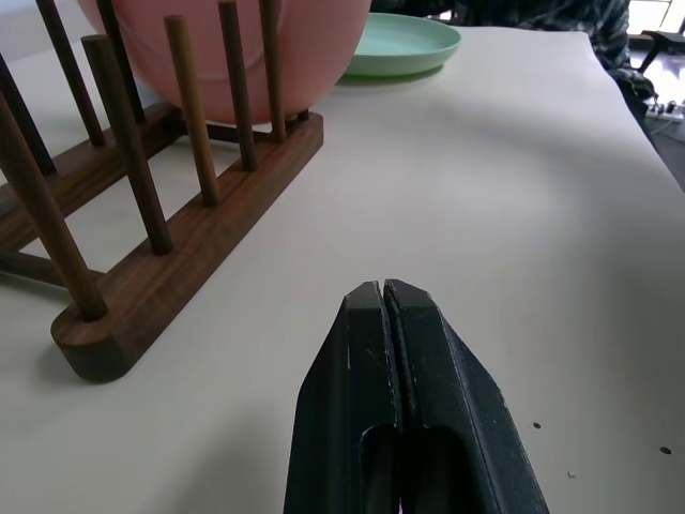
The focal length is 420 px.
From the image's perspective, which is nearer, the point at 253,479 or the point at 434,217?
the point at 253,479

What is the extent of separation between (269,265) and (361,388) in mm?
151

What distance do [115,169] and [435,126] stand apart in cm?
23.3

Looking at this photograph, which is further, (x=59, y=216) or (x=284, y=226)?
(x=284, y=226)

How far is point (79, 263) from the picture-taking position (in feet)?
0.455

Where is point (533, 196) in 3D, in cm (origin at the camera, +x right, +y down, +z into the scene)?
(11.9, -3.9, 26.2)

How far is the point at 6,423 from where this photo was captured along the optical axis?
0.141 meters

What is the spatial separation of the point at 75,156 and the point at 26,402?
0.160 metres

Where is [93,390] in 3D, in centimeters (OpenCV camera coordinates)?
(-9.1, 4.8, 15.2)

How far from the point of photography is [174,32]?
15.9cm

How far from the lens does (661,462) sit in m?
0.133

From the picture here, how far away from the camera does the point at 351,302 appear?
0.274 ft

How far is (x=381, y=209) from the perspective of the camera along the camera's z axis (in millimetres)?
247

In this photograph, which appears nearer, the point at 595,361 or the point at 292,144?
the point at 595,361

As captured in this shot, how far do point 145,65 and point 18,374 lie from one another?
202mm

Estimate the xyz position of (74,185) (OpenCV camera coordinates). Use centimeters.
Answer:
(-15.3, -4.1, 23.7)

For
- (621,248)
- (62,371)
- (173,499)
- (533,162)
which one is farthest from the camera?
(533,162)

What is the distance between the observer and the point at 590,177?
0.922 ft

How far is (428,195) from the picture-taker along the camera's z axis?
25.9 centimetres

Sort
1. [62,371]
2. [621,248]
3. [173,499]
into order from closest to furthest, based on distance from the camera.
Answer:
[173,499] < [62,371] < [621,248]

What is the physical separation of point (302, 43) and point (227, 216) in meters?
0.113

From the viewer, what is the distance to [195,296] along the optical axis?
19.1 centimetres

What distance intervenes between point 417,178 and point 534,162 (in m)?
0.091
